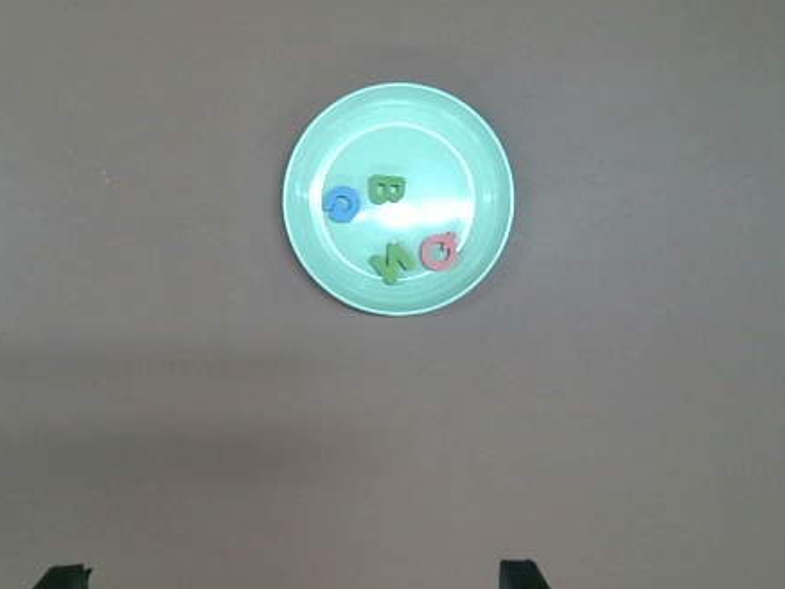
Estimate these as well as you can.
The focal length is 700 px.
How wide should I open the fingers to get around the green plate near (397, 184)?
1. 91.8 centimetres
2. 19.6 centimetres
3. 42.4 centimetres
2.

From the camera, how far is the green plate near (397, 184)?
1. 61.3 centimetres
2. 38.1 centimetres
1.

